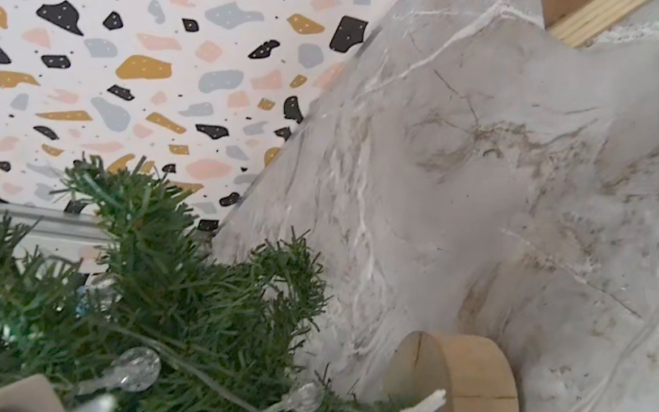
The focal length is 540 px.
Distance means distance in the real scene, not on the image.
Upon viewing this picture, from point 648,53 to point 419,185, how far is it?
0.230 m

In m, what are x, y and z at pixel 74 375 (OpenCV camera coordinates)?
(-0.088, 0.058, 0.231)

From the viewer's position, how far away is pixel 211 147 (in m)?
0.852

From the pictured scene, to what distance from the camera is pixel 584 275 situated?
0.302 meters

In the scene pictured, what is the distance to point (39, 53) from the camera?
2.304ft

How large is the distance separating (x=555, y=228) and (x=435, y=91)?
0.196 m

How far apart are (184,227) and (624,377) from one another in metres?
0.230

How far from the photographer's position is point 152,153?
0.864 meters

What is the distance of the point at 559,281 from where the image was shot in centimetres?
31.9

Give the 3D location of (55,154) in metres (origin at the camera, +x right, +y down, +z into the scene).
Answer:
(-0.351, -0.066, 0.858)

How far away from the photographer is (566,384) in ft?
0.989

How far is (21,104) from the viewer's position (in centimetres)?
77.3

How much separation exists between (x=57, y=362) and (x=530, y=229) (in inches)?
10.27

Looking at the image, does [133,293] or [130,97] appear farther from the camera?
[130,97]

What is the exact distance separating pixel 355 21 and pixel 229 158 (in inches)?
12.39

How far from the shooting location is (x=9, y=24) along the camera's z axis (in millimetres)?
670

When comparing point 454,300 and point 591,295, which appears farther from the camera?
point 454,300

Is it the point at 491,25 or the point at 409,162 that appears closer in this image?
the point at 491,25

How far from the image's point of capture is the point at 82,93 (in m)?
0.759

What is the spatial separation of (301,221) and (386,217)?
195mm

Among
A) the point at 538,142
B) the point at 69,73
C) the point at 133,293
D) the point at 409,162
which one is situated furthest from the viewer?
the point at 69,73

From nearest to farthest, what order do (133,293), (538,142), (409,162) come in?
1. (133,293)
2. (538,142)
3. (409,162)

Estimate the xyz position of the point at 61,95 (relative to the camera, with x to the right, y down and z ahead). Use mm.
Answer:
(-306, -124, 763)
